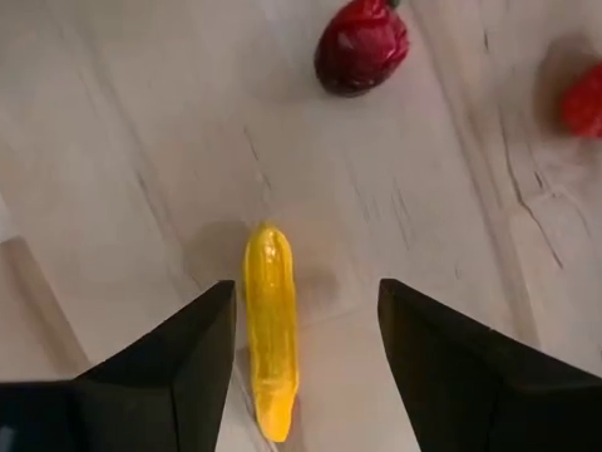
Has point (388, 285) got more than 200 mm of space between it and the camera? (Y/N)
N

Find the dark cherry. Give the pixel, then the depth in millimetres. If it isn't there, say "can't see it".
(361, 47), 93 mm

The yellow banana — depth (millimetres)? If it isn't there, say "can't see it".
111 mm from the camera.

